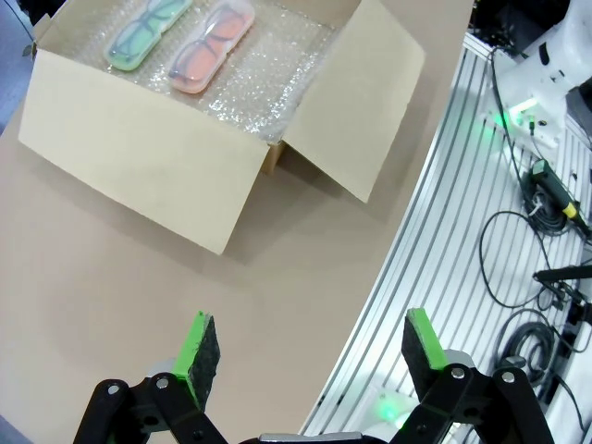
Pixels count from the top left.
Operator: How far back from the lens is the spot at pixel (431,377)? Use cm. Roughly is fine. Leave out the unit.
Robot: 10
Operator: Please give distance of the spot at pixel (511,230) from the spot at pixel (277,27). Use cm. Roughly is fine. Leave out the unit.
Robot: 60
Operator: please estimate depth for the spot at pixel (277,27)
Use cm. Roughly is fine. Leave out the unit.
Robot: 43
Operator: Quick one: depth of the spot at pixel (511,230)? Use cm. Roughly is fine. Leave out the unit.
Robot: 61
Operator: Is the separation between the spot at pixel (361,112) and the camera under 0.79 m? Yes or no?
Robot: Yes.
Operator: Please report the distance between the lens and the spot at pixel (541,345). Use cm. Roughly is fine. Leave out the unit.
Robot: 57
